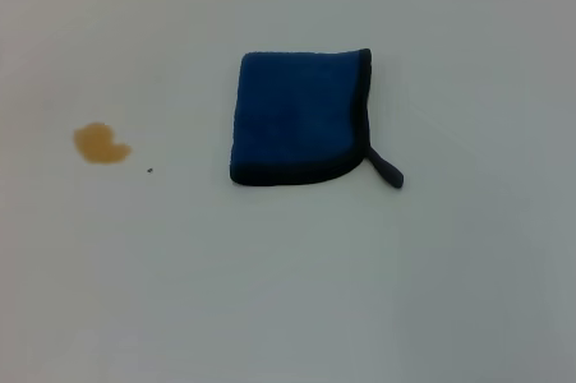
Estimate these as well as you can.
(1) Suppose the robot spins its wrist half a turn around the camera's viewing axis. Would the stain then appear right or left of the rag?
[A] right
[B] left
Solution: A
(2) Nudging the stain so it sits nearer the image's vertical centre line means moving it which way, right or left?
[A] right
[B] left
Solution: A
